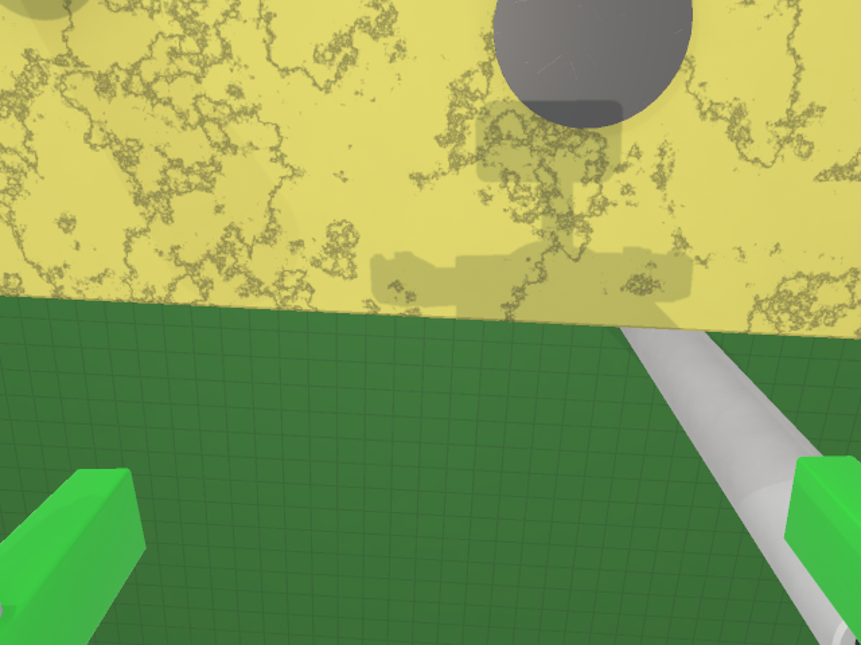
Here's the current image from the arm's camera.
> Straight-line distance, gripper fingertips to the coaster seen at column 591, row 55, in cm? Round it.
31 cm
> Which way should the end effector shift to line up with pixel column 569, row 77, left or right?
right
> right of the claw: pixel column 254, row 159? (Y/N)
N
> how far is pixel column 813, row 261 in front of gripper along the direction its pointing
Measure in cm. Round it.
29 cm
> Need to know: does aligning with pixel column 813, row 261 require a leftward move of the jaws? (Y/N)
N
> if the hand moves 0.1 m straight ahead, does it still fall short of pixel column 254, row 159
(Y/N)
Y
